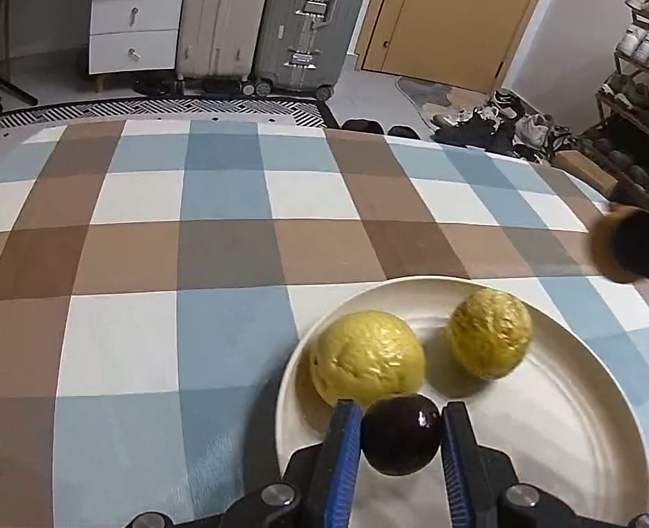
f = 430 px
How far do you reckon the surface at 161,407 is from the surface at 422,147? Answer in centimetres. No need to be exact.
I get 37 centimetres.
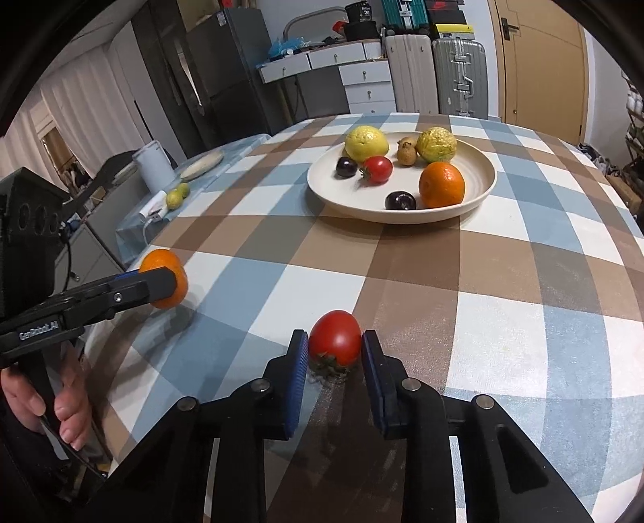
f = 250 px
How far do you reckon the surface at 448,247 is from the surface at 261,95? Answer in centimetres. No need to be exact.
I get 218 centimetres.
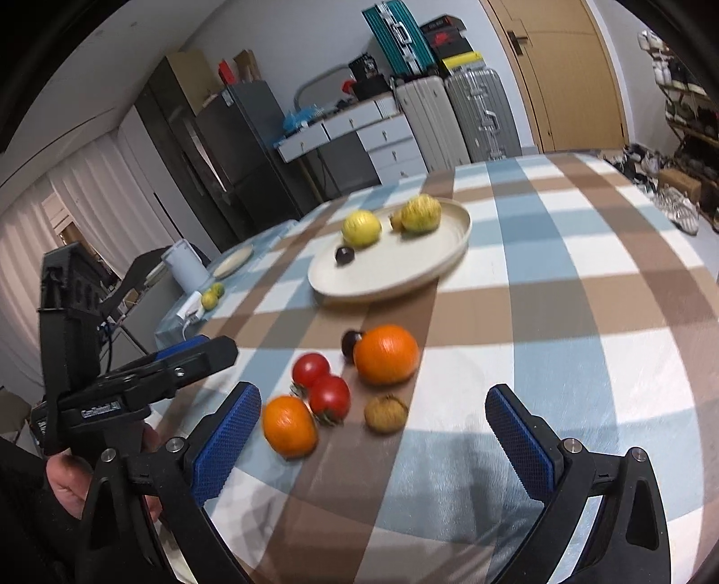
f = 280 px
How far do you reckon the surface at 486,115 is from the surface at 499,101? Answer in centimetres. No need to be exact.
I get 14 centimetres.
